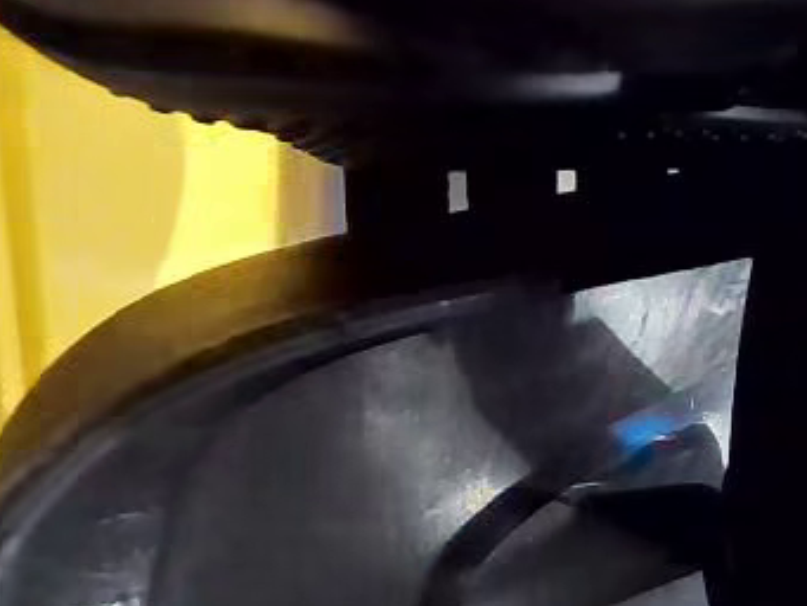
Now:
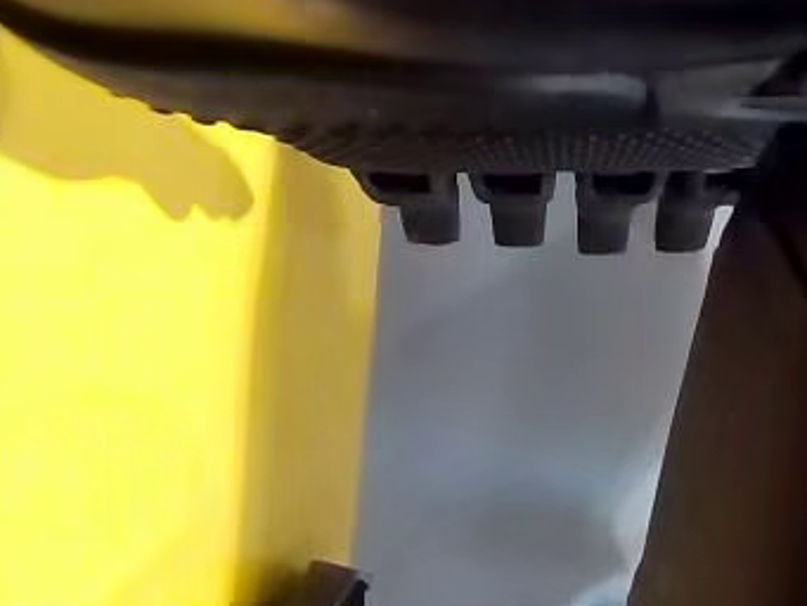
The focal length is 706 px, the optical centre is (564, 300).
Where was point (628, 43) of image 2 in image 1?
on the gripper
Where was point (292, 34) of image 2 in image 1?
on the gripper
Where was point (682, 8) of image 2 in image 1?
on the gripper
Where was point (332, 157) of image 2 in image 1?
on the gripper
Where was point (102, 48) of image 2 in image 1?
on the gripper
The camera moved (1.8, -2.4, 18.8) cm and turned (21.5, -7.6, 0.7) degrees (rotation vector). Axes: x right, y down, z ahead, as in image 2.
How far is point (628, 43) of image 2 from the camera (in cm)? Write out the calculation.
Match in image 1: it moves with the camera, so can't triangulate
Estimated depth: about 4.8 cm
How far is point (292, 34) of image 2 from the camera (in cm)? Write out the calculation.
Match in image 1: it moves with the camera, so can't triangulate
Estimated depth: about 4.9 cm
